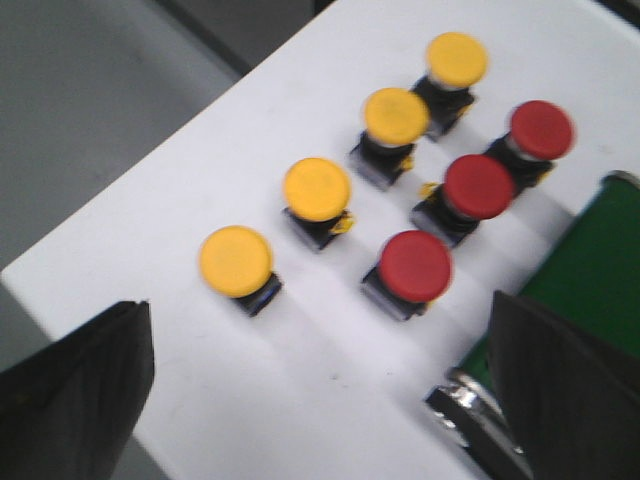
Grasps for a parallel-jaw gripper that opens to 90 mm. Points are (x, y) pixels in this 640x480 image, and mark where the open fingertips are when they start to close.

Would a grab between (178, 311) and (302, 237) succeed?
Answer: Yes

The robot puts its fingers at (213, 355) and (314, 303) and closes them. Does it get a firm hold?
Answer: No

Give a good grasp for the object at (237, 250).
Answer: [[193, 298], [288, 249]]

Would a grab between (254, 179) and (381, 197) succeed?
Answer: Yes

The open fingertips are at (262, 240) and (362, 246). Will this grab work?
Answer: No

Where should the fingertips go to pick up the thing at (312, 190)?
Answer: [[266, 202], [364, 210]]

